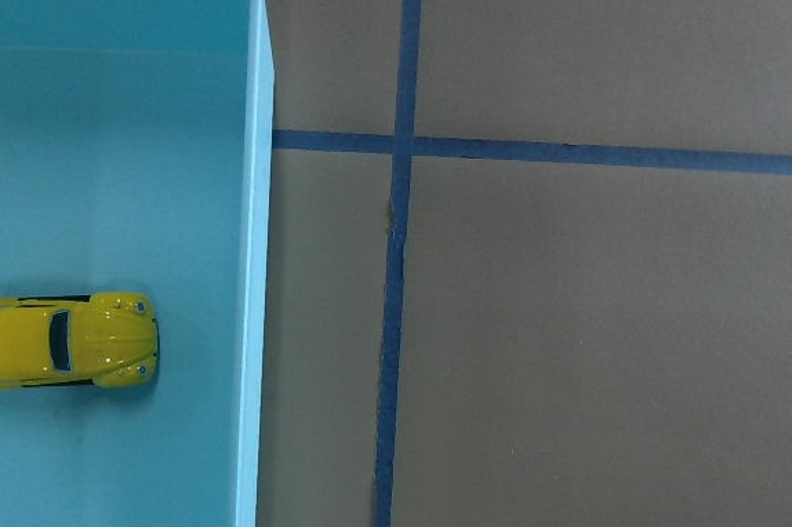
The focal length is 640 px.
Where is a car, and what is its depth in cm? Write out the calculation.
Position in the image: (69, 338)
Edges: (48, 296), (50, 385)
Size in the image = √((50 - 48)² + (385 - 296)²) = 89 px
True size ≈ 4.5 cm
Depth = focal length × true size / size in the image = 640 × 4.5 / 89 = 32.4 cm
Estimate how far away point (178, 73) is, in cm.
34.2
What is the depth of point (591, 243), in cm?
34.4
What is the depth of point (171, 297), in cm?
34.4
